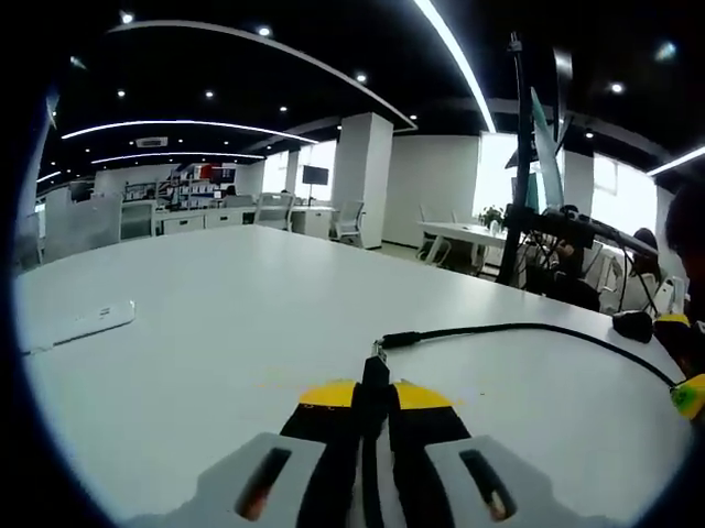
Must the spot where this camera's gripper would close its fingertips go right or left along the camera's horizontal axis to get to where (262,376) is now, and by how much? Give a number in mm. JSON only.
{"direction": "left", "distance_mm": 62}

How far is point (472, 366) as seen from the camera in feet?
0.472

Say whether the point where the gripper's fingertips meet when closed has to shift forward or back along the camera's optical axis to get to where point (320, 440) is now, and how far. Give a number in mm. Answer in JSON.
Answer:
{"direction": "back", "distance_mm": 70}

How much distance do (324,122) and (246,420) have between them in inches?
203.07

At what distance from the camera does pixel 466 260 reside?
2.153 metres

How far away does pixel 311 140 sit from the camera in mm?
4886

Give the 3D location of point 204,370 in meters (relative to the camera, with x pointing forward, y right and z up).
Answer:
(0.108, -0.104, -0.063)

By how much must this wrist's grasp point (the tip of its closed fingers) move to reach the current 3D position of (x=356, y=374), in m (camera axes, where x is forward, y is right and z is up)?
(0.009, -0.006, -0.014)

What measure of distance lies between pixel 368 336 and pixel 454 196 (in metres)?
4.419

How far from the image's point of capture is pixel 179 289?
203 millimetres

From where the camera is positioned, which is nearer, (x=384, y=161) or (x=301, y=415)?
(x=301, y=415)

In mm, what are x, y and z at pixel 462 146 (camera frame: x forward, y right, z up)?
(3751, 1743, 2365)

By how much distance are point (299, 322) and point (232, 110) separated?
16.114 ft

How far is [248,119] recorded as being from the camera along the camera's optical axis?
3.552 m

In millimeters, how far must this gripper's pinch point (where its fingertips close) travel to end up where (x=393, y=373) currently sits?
25

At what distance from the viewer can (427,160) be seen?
418.0cm

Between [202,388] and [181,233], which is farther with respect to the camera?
[181,233]

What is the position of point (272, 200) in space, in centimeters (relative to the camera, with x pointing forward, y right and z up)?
(208.6, -97.5, 69.0)

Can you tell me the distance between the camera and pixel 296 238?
563 mm

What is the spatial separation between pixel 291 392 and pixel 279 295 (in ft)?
0.457

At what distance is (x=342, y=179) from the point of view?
3.909 meters

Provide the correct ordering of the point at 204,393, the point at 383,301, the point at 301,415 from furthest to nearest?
the point at 383,301 → the point at 204,393 → the point at 301,415

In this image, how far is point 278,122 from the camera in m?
3.922

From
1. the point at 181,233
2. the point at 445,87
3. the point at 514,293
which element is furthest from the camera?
the point at 445,87

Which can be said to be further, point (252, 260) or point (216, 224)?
point (216, 224)

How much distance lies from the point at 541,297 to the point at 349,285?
29.8cm

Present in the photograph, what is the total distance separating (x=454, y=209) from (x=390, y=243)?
5.035ft
